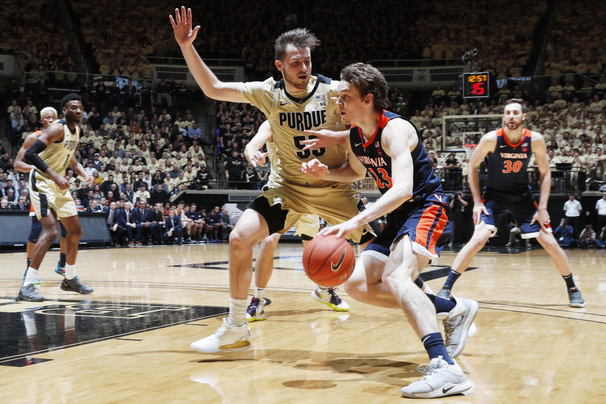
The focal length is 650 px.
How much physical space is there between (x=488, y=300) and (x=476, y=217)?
1.03 metres

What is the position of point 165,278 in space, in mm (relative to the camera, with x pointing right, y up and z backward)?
(-1774, -986, -8406)

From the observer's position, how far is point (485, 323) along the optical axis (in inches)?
201

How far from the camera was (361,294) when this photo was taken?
3.66m

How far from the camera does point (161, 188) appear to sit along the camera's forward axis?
58.4 feet

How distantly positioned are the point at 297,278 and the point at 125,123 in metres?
13.5

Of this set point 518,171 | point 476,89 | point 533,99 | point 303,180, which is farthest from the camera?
point 533,99

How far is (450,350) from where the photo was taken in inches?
149

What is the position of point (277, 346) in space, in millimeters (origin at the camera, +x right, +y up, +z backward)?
(-167, -942, -4245)

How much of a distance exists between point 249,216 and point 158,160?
16.0 metres

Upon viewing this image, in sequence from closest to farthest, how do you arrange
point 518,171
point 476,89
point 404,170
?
point 404,170, point 518,171, point 476,89

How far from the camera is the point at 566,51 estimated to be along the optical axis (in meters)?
22.7

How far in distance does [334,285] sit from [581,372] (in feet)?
4.72

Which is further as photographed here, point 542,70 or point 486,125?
point 542,70

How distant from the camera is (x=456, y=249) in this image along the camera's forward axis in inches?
601

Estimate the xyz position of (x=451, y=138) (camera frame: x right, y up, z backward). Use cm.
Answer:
(443, 190, -1940)

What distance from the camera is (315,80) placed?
4581mm

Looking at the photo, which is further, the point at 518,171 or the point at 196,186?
the point at 196,186

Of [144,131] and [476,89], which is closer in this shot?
[476,89]

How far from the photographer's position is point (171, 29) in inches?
1019

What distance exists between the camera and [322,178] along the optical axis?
402cm

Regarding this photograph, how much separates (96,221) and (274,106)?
12.2m

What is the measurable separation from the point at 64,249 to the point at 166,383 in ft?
14.3
